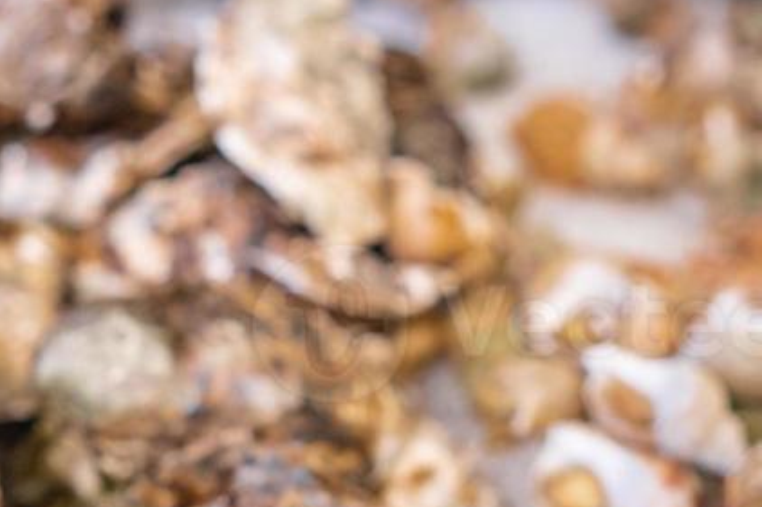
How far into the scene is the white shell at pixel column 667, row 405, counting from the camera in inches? 17.3in
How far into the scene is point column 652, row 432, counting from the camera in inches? 17.3in
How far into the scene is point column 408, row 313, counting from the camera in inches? 18.0in
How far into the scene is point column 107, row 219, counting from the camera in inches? 18.7in
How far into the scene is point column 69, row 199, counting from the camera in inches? 19.2in
